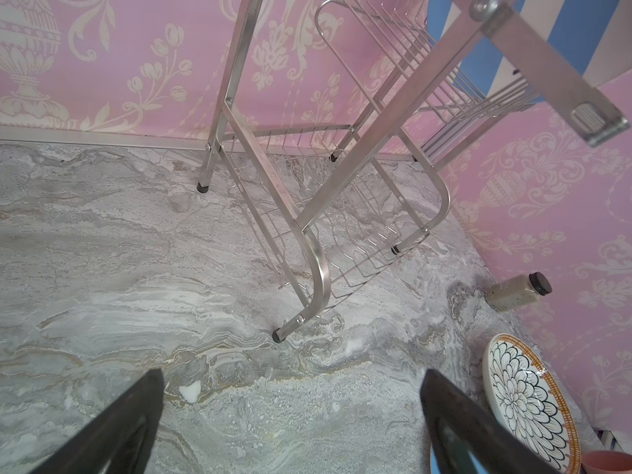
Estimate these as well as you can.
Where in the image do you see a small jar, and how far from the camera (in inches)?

(519, 291), 23.2 in

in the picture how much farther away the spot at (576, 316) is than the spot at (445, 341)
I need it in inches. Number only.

5.9

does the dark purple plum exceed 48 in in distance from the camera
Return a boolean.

no dark purple plum visible

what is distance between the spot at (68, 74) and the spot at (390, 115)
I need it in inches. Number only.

14.8

